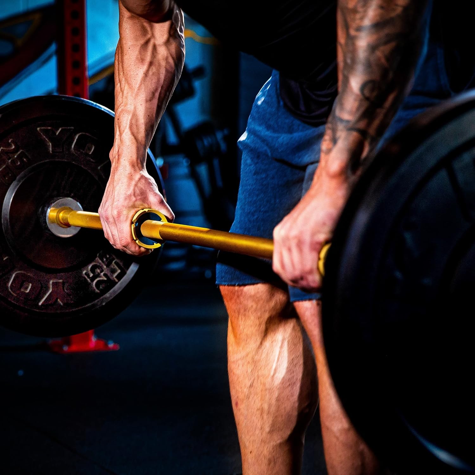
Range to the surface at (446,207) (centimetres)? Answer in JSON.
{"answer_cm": 115.9}
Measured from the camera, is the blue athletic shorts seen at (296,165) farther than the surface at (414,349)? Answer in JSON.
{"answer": true}
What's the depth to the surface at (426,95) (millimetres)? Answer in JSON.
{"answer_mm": 1346}
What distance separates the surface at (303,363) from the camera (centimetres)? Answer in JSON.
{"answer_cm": 155.9}
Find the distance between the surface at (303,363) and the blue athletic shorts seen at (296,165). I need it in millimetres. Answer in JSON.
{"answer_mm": 351}
